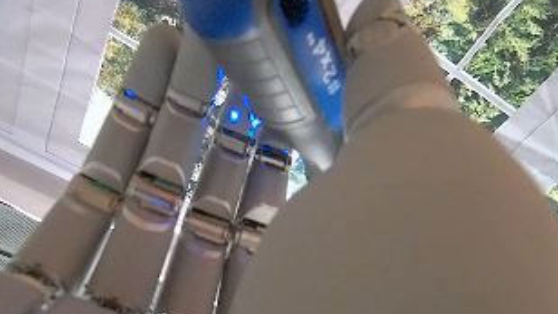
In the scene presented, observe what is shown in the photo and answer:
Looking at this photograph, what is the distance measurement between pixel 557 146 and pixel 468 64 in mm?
207

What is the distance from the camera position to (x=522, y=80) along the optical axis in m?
0.626

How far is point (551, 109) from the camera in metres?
0.650

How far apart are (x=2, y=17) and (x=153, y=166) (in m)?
0.621

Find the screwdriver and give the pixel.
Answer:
(267, 9)

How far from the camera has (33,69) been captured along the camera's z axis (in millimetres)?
614

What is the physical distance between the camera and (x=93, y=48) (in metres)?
0.597

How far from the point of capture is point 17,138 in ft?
2.216

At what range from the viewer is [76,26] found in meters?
0.583

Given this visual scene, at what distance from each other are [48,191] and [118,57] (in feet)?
1.015

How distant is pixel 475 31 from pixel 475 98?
9.1 cm

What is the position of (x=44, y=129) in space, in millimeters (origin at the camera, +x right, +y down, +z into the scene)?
(-401, -41, 664)

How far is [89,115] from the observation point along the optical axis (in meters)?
0.651

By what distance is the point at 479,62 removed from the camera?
61.0 cm

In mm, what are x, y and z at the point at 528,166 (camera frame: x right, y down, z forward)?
(392, 21, 693)
